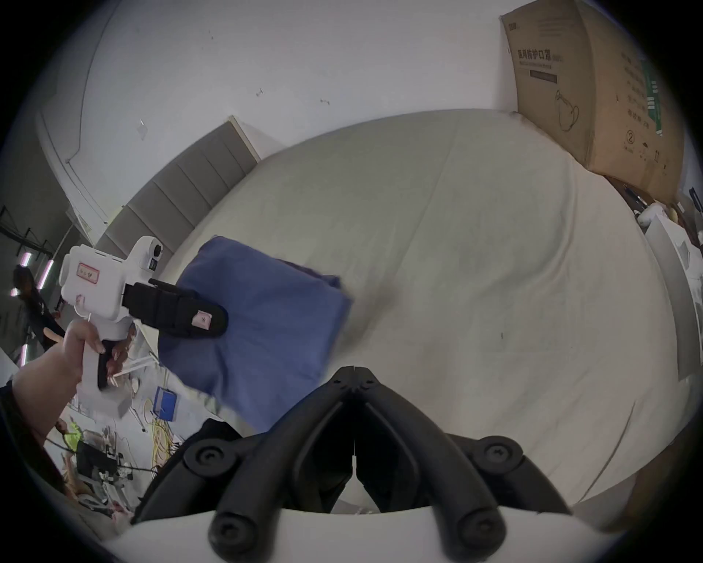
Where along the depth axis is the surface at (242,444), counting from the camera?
51 mm
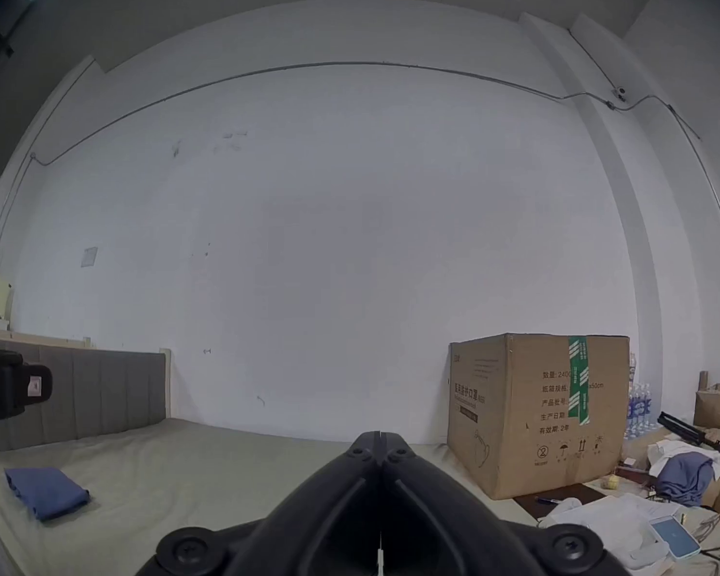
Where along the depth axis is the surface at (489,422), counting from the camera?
715 mm
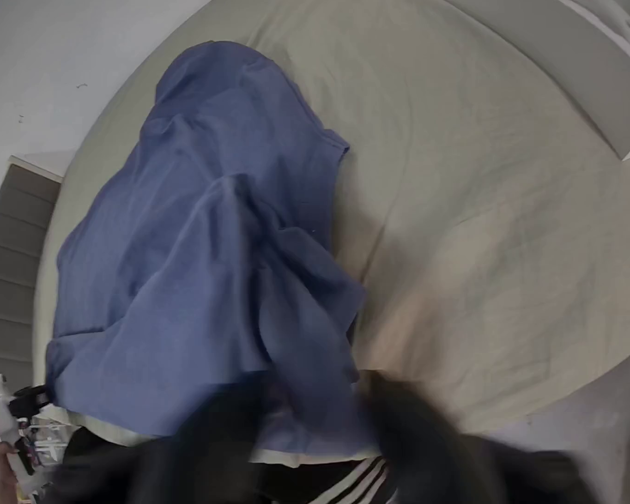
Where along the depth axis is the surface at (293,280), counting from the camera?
114 mm
